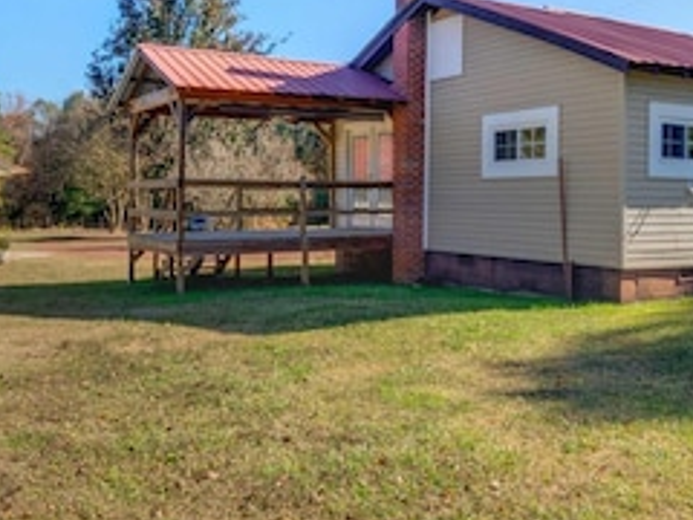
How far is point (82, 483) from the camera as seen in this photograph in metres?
4.30

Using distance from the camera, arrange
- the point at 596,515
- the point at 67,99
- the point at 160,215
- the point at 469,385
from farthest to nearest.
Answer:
the point at 67,99
the point at 160,215
the point at 469,385
the point at 596,515

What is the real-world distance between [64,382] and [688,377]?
16.3 feet

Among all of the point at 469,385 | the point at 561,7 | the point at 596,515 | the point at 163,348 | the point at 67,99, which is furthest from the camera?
the point at 67,99

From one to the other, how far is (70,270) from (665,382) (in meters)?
14.5

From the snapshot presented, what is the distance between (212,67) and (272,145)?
628 inches

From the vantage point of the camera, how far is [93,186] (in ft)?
110

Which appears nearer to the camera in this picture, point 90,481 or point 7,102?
point 90,481

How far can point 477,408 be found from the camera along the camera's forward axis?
5718 millimetres

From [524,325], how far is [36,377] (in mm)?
5085

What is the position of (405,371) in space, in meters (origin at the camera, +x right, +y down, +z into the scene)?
(0.49, 0.91, 6.90)

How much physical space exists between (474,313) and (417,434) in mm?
4976

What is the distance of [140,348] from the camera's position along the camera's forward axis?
804cm

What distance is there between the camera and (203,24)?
34918 millimetres

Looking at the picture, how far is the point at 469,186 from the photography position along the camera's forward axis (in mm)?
12992

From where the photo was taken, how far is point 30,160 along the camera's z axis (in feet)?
120

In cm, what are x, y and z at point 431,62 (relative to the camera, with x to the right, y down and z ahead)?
(146, -341, 1375)

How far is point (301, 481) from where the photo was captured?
4.32 metres

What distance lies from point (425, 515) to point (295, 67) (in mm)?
11433

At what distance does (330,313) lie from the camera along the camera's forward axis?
33.2 ft

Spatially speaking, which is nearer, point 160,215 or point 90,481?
point 90,481

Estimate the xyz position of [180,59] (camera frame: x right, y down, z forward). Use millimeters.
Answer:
(-2713, -3303, 13064)

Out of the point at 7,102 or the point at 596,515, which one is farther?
the point at 7,102
